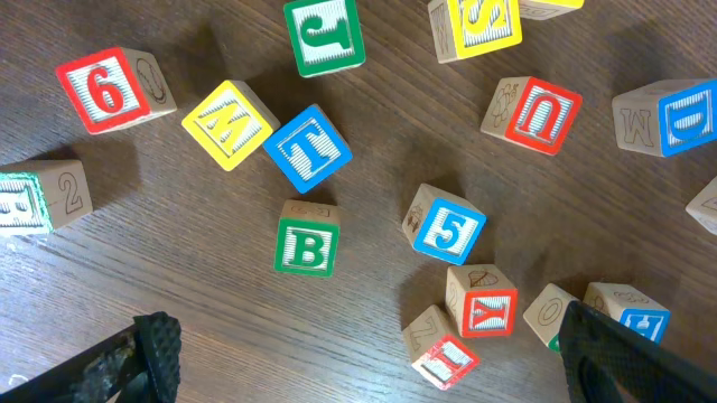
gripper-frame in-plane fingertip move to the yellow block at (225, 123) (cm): 5.9 left and 3.2 up
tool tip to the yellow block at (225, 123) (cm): 11.3
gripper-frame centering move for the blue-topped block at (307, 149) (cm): 2.3 left and 2.0 up
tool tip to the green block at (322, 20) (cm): 12.5
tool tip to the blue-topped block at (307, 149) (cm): 9.6
